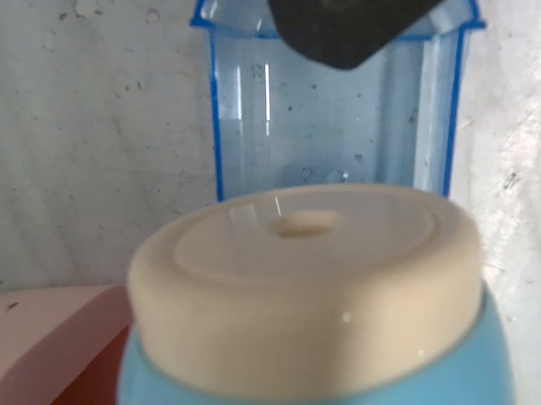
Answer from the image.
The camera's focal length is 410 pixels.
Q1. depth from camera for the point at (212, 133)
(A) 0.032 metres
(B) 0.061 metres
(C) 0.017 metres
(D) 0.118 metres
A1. D

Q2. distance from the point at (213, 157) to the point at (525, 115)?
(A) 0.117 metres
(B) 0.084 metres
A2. B

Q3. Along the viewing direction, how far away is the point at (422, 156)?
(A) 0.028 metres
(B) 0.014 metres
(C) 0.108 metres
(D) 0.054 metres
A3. C

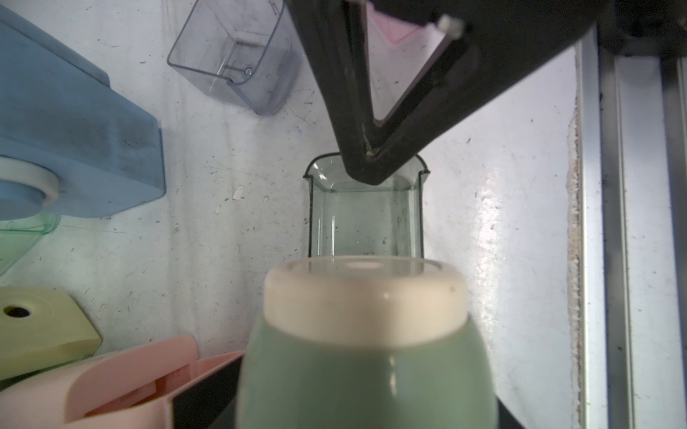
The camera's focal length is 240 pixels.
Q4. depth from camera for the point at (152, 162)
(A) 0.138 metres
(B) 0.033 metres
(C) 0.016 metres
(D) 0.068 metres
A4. A

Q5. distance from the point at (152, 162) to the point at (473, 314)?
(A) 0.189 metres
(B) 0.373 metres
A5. A

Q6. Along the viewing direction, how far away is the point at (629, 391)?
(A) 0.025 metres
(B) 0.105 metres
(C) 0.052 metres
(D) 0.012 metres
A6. B

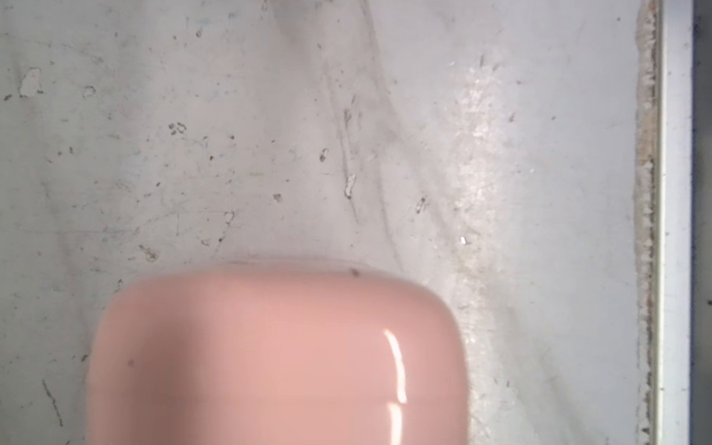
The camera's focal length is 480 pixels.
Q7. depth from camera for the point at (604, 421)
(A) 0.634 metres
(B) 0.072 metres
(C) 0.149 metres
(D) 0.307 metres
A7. C

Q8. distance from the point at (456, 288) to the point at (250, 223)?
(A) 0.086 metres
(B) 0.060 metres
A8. B

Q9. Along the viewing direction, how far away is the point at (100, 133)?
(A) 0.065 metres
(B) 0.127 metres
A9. B

